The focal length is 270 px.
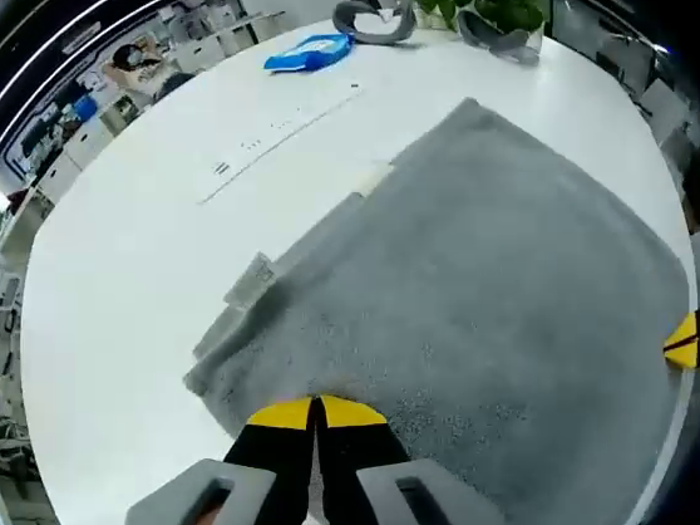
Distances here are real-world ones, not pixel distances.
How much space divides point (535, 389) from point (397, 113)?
0.272 metres

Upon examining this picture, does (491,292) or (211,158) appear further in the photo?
(211,158)

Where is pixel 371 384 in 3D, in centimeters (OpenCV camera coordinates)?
(1.2, 6.2, 12.5)

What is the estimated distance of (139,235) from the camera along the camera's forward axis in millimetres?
214

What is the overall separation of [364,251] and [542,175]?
189mm

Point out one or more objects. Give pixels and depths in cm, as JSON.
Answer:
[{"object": "white table", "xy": [122, 246], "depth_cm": 21.2}, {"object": "grey towel", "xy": [476, 286], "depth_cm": 14.9}, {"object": "blue packet", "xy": [307, 53], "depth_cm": 33.4}]

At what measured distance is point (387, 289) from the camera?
15.3cm

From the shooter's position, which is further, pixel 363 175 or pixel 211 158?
pixel 211 158

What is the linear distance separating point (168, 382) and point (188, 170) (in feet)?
0.761

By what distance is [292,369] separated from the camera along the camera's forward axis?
0.130 metres

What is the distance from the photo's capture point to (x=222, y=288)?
0.169 m

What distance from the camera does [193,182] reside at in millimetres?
238

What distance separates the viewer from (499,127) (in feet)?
0.748

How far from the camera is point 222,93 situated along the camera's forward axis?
0.374 m

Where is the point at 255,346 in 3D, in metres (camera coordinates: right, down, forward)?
(-0.053, 0.047, 0.139)

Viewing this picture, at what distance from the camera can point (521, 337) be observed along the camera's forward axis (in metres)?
0.129

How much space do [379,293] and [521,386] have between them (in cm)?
10.3

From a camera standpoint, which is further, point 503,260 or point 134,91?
point 134,91
